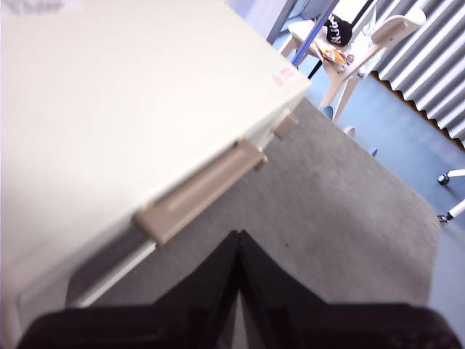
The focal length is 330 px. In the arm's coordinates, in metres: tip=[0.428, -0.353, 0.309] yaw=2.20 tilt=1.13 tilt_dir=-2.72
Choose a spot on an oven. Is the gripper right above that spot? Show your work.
Oven: pixel (110, 109)
Spot straight below the gripper: (180, 323)
Gap right in the picture: about -0.072 m
Gap up in the picture: about 0.136 m
Picture right, in the arm's axes = (cos(yaw), sin(yaw)) = (cos(2.20), sin(2.20)) = (-0.589, 0.808)
Picture up, in the arm's axes = (-sin(yaw), cos(yaw)) = (-0.808, -0.589)
Move = gap right * picture right + gap up * picture up = -0.072 * (-0.589, 0.808) + 0.136 * (-0.808, -0.589) = (-0.067, -0.138) m
New position = tip + move = (0.428, -0.353) + (-0.067, -0.138) = (0.361, -0.491) m
Length of the move = sqrt((-0.067)^2 + (-0.138)^2) = 0.153 m
Lined up (within 0.02 m)? 0.153 >= 0.02, so no
